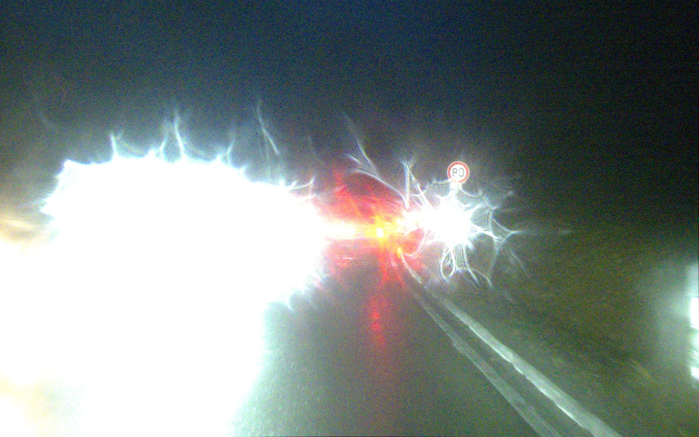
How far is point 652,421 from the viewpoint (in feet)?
26.0

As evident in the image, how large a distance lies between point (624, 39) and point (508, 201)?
558 cm

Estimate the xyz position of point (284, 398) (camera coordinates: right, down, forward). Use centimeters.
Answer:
(-48, 142, 965)

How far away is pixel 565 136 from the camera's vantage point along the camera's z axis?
32896 mm

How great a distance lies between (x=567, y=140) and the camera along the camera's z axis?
3348 cm

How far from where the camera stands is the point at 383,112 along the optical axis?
33137mm

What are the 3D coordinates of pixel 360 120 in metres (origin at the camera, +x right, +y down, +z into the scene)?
(0.35, -2.46, 33.08)

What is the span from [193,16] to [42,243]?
59876 millimetres

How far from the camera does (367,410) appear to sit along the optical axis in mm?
9198

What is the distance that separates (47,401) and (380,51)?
972 inches

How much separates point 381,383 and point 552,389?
1.47m

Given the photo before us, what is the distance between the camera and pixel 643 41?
2614cm

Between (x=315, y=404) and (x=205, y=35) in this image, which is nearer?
(x=315, y=404)

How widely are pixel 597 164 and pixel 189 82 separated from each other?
42.7 m

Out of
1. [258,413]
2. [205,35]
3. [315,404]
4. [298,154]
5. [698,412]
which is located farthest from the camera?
[205,35]

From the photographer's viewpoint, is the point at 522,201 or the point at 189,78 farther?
the point at 189,78

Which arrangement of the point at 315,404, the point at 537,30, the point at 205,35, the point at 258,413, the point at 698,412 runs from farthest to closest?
1. the point at 205,35
2. the point at 537,30
3. the point at 315,404
4. the point at 258,413
5. the point at 698,412

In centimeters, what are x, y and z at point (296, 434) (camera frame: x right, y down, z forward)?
(-33, 143, 814)

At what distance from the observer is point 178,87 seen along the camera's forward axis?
69579 mm

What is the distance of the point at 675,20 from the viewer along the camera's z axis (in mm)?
22490

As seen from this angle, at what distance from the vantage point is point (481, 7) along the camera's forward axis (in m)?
32.7

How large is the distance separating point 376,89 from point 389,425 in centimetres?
2499
